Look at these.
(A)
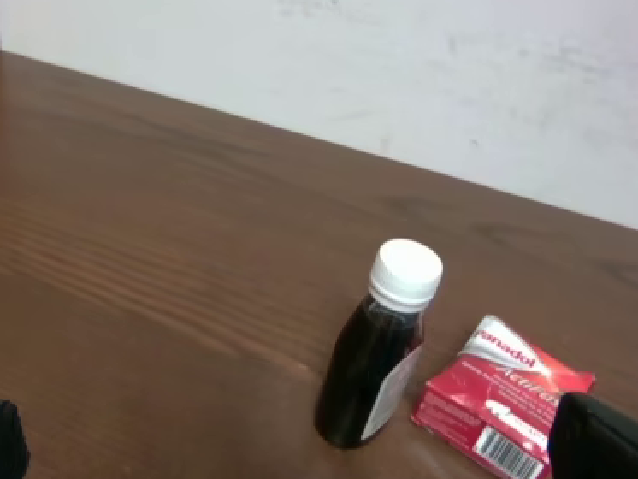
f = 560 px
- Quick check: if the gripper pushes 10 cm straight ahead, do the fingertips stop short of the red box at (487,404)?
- Yes
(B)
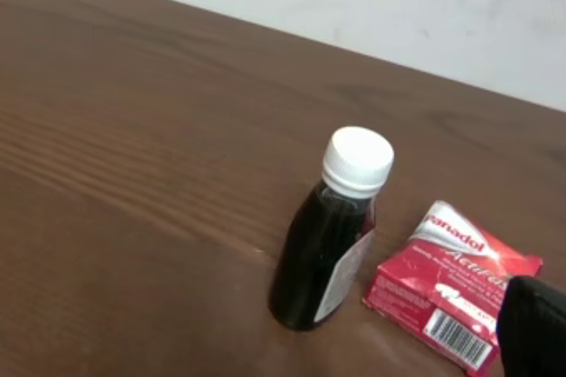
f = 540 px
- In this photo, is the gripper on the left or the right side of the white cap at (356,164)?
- Left
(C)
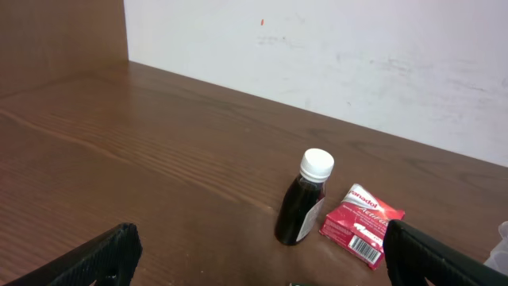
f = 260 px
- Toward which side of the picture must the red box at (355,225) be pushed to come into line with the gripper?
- Left
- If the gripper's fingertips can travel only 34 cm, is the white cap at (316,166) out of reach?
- No
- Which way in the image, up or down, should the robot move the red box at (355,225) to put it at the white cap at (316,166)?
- Up
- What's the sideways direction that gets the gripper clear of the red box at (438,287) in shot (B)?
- Left
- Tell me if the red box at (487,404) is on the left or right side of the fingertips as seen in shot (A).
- Right
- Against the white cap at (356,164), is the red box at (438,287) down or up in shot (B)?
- Down
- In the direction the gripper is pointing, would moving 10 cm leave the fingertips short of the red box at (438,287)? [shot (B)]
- Yes
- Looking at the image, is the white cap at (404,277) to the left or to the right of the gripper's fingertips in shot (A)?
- Right
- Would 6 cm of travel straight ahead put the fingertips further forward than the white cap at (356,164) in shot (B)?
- No
